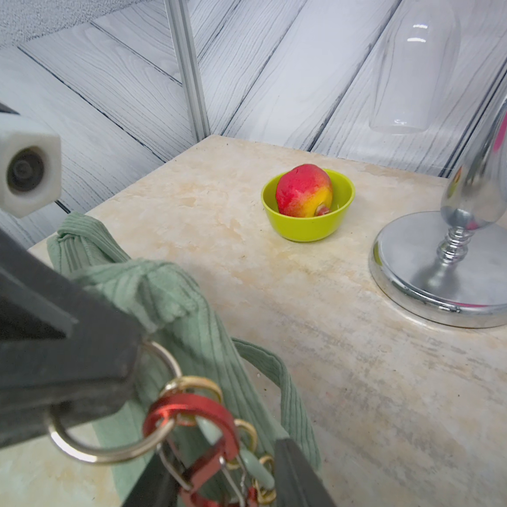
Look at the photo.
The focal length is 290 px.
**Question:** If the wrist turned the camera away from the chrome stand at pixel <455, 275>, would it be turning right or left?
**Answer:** Left

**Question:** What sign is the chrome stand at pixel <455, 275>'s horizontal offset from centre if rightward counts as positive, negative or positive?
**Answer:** Positive

